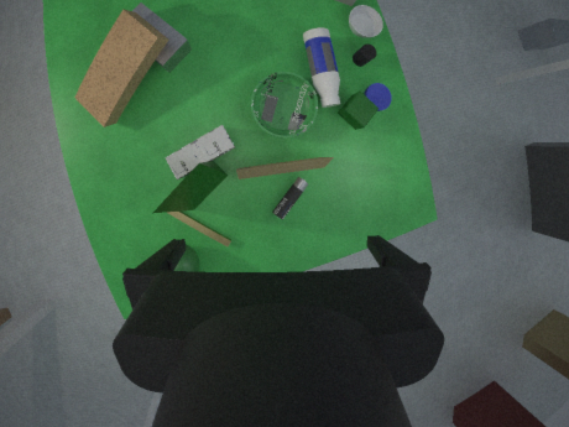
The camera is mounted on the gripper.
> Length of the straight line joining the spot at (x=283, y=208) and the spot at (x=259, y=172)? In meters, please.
0.069 m
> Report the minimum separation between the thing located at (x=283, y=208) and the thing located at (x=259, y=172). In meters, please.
0.010 m
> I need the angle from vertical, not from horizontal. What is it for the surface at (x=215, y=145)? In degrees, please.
90°
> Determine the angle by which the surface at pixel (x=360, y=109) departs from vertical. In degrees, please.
90°
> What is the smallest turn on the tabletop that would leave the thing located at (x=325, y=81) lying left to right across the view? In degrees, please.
79°
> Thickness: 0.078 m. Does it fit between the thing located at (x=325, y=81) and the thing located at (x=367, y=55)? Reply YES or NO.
NO
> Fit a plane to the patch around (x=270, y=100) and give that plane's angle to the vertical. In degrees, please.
90°
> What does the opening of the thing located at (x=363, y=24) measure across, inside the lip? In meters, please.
0.059 m
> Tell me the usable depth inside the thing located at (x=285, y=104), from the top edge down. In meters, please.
0.023 m
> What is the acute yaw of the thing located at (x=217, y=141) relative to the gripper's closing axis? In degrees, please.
28°
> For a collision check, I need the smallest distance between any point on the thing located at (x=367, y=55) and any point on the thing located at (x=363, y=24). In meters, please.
0.021 m
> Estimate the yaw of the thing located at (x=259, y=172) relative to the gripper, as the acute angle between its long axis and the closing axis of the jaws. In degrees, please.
6°
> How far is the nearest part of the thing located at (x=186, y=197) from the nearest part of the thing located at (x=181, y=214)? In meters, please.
0.012 m
